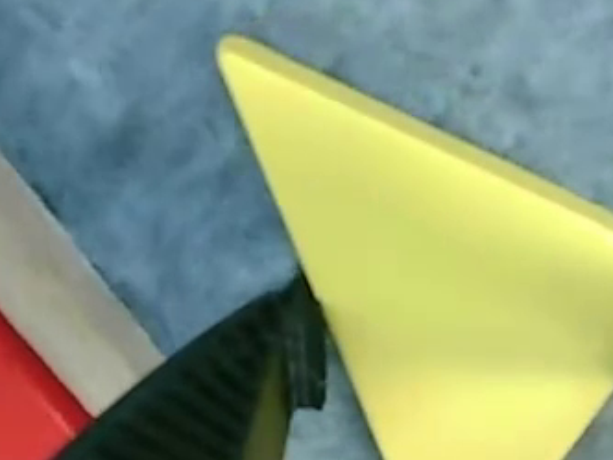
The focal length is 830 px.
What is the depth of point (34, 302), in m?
0.11
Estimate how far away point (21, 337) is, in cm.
11.5
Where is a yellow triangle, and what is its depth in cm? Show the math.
Position in the image: (492, 302)
Endpoints: (329, 319), (596, 207)
Apparent size = √((596 - 329)² + (319 - 207)²) = 290 px
Real size ≈ 4.0 cm
Distance from the camera = focal length × real size / apparent size = 830 × 4.0 / 290 = 11.4 cm
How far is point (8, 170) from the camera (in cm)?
11.3
